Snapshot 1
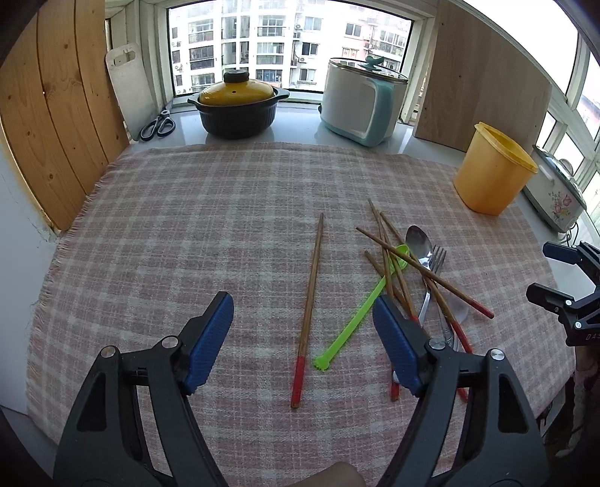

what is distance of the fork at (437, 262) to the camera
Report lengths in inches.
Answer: About 10.2 inches.
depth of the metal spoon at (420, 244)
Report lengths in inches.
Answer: About 10.3 inches.
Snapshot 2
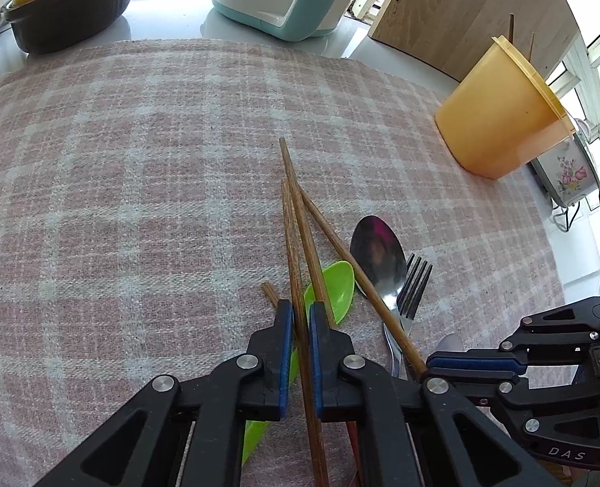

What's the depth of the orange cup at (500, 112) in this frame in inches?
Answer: About 7.3 inches.
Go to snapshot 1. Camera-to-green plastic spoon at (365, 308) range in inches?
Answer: About 8.5 inches.
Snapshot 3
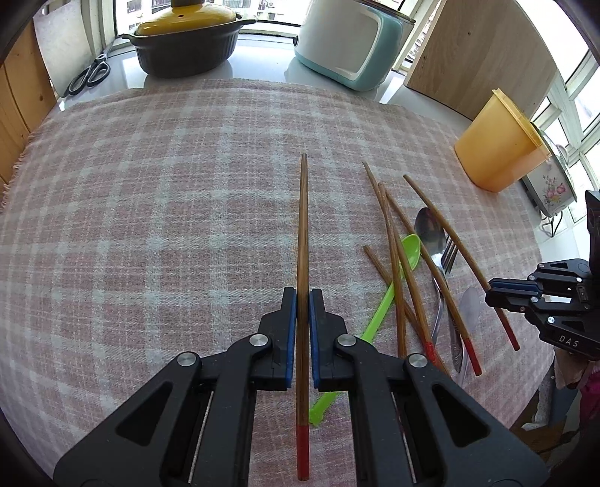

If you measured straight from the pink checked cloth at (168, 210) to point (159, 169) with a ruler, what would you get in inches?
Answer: About 1.7 inches.
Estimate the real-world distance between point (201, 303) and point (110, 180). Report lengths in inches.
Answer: About 5.5 inches.
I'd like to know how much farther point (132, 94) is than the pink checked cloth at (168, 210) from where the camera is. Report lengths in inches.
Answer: About 1.6 inches.
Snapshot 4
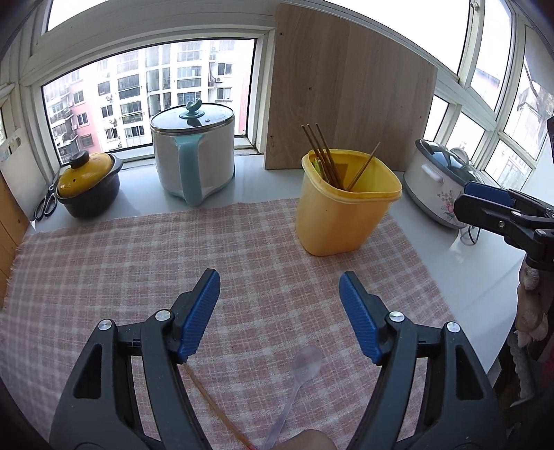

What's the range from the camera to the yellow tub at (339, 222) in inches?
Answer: About 10.9 inches.
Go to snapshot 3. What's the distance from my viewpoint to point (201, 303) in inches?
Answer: About 5.4 inches.
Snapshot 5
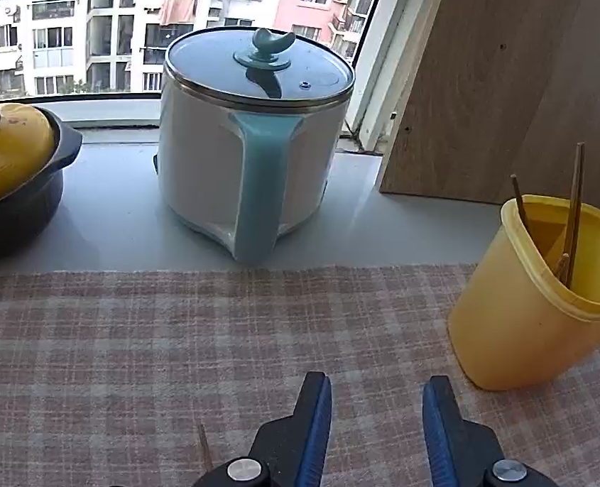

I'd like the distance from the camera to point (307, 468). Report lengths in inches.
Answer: About 3.1 inches.
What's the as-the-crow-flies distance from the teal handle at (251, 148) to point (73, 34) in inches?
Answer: About 13.6 inches.
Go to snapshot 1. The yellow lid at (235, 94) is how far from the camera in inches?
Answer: About 13.1 inches.
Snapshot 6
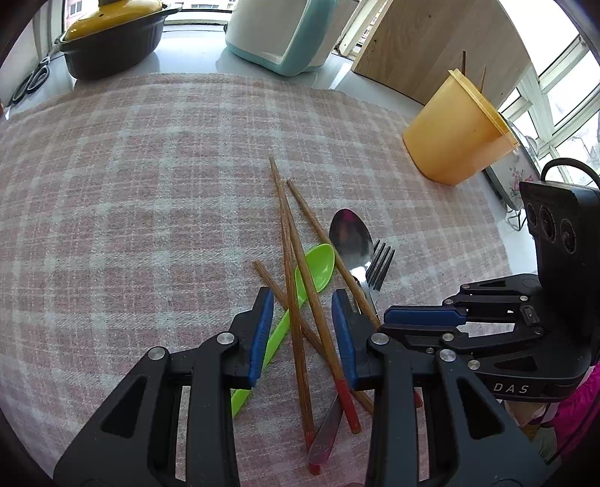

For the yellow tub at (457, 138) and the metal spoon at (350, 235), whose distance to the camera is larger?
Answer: The yellow tub.
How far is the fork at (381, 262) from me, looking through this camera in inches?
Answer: About 7.3 inches.
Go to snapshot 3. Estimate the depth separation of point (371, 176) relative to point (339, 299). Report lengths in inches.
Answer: About 2.2 inches.
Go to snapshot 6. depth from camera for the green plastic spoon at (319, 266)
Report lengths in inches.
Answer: About 6.3 inches.
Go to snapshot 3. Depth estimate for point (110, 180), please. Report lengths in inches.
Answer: About 5.9 inches.
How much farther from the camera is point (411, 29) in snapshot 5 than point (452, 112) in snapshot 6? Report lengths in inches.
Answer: 8.8 inches.
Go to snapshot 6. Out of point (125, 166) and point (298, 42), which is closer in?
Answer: Point (125, 166).
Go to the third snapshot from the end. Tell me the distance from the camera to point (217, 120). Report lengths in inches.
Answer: About 13.1 inches.
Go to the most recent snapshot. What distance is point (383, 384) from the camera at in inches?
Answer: About 2.3 inches.
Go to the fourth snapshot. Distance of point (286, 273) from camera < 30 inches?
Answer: Yep.
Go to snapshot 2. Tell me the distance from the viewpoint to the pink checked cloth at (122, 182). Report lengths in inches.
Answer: About 4.9 inches.
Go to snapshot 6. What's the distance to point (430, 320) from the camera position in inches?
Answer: About 5.3 inches.
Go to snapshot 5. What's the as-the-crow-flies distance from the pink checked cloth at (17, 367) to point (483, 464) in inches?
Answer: About 12.9 inches.
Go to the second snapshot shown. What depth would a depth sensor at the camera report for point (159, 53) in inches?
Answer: About 6.6 inches.
